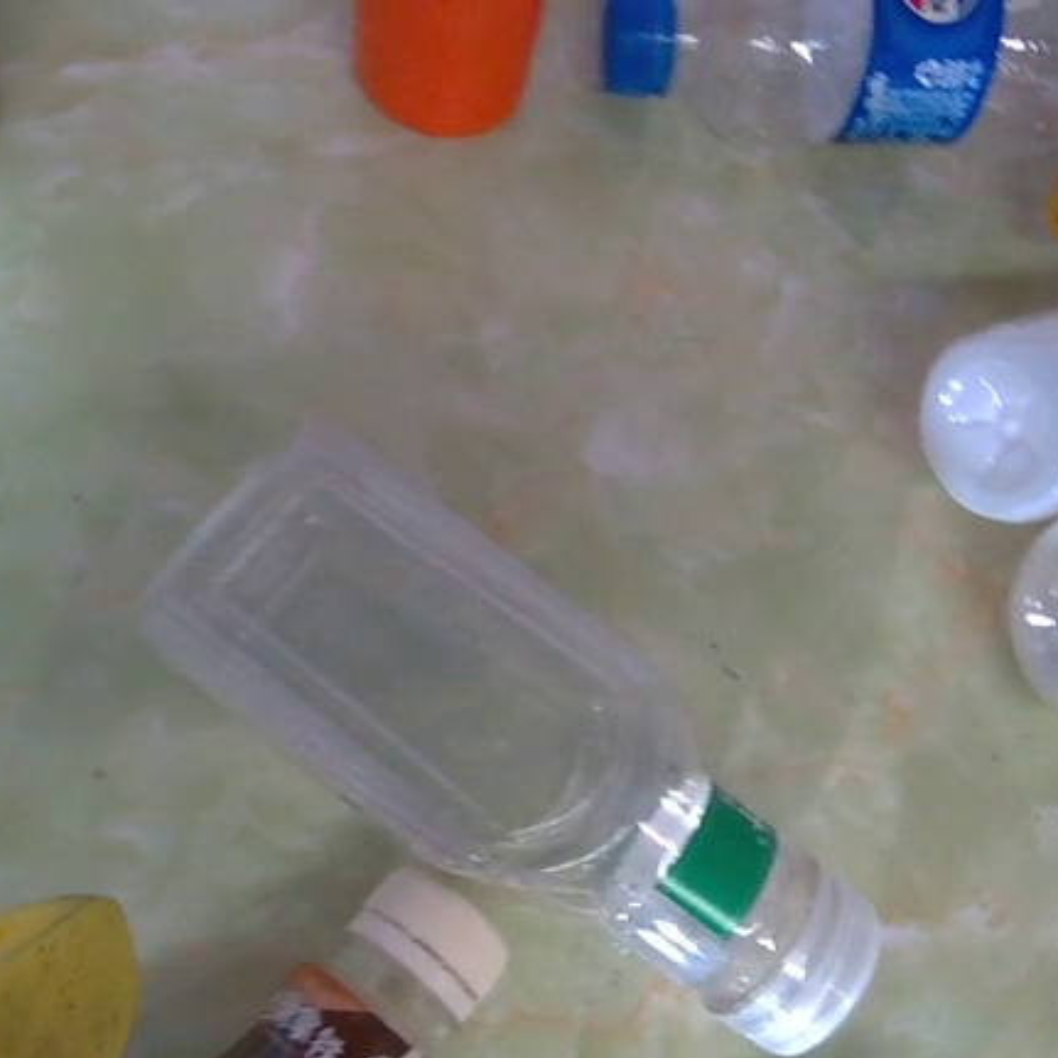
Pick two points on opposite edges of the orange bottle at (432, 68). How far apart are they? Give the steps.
Actual size ≈ 4.9 cm
Edges: (357, 68), (529, 68)
Size in pixels = 529 - 357 = 172 px
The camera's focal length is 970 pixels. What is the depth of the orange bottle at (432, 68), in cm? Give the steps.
Distance = focal length × actual size / size in pixels = 970 × 4.9 / 172 = 27.6 cm
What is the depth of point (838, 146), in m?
0.324
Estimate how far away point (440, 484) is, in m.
0.254
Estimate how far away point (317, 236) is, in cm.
26.6
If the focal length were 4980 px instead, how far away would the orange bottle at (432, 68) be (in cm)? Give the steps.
Distance = focal length × actual size / size in pixels = 4980 × 4.9 / 172 = 141.9 cm
